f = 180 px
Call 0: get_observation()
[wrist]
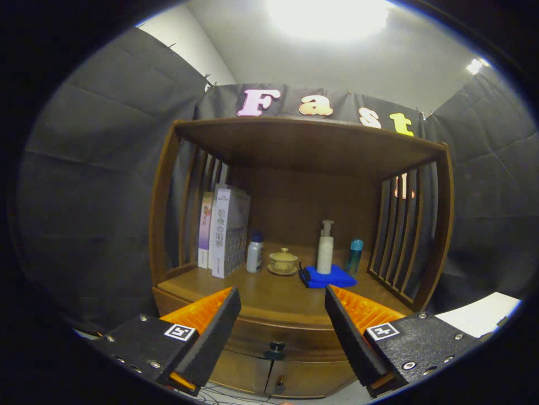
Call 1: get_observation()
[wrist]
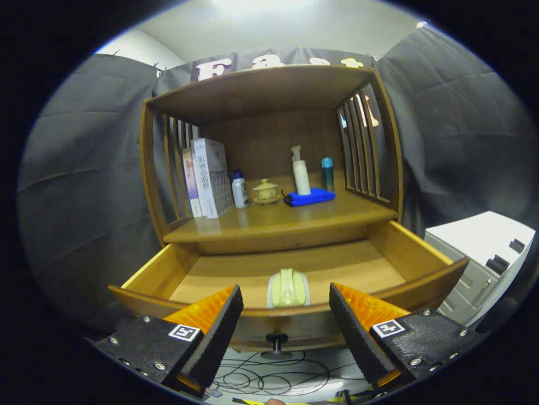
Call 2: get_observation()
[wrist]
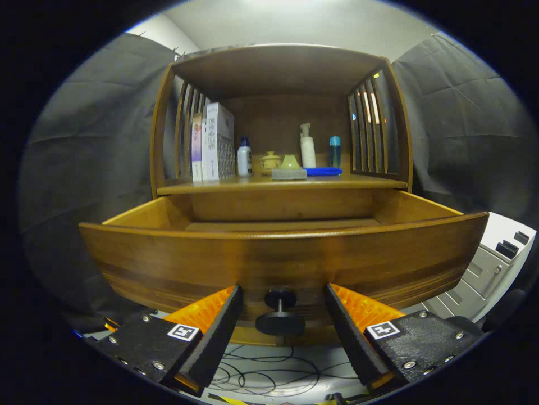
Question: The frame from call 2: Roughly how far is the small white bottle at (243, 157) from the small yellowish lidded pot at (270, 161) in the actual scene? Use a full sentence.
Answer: The 3D distance between the small white bottle at (243, 157) and the small yellowish lidded pot at (270, 161) comes to 7.9 centimetres.

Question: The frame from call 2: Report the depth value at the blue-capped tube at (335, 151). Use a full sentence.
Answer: The blue-capped tube at (335, 151) appears at a camera distance of 53.8 centimetres.

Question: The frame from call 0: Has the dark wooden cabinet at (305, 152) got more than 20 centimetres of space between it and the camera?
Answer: Yes

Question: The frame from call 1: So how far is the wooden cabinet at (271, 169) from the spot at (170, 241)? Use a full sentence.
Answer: The direct distance between the wooden cabinet at (271, 169) and the spot at (170, 241) works out to 43.7 centimetres.

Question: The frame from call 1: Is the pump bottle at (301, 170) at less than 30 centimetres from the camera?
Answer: No

